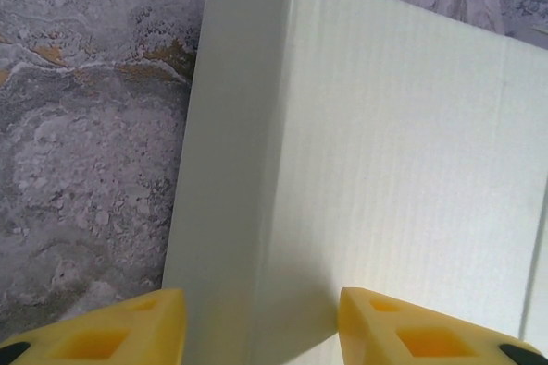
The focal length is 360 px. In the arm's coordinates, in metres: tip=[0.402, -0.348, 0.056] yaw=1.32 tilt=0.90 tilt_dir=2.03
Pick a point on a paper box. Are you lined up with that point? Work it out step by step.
Paper box: at (366, 146)
Where the gripper would land if it went straight down: (261, 308)
Gap right in the picture ≈ 0.019 m
Gap up in the picture ≈ 0.042 m
Picture right, in the arm's axes = (cos(yaw), sin(yaw)) = (cos(1.32), sin(1.32)) = (0.248, 0.969)
Picture up, in the arm's axes = (-sin(yaw), cos(yaw)) = (-0.969, 0.248)
Move = gap right × picture right + gap up × picture up = 0.019 × (0.248, 0.969) + 0.042 × (-0.969, 0.248) = (-0.036, 0.029) m
Goal = tip + move = (0.402, -0.348) + (-0.036, 0.029) = (0.366, -0.319) m
Length of the move = √((-0.036)² + 0.029²) = 0.046 m
Lined up (within 0.02 m)? 0.046 ≥ 0.02, so no
